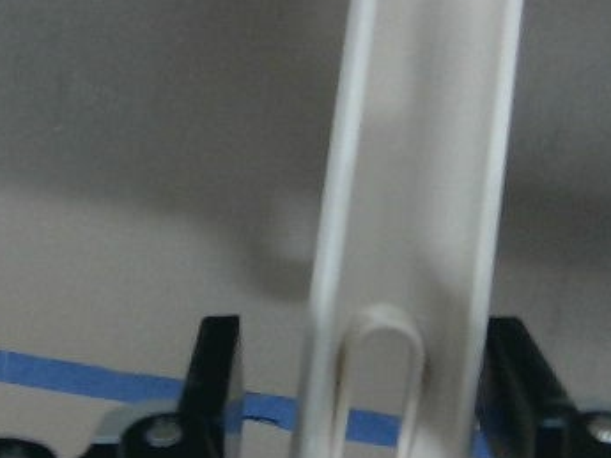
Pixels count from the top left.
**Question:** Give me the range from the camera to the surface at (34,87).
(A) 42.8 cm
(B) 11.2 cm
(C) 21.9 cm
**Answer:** (C)

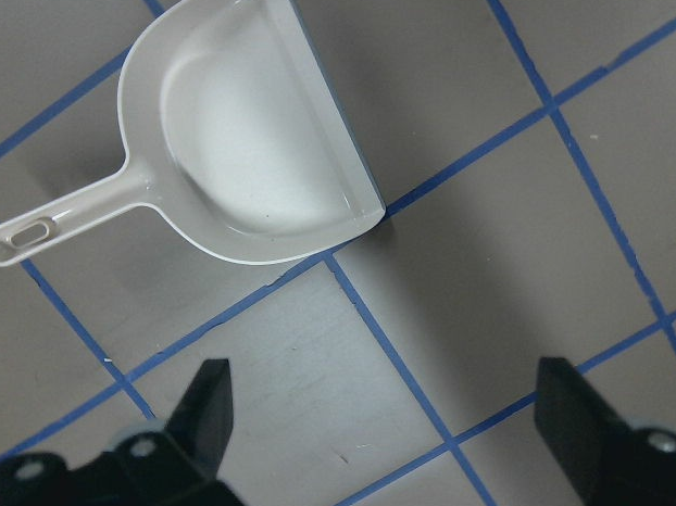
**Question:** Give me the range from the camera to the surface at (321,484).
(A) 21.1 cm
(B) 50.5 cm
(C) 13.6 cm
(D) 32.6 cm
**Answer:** (B)

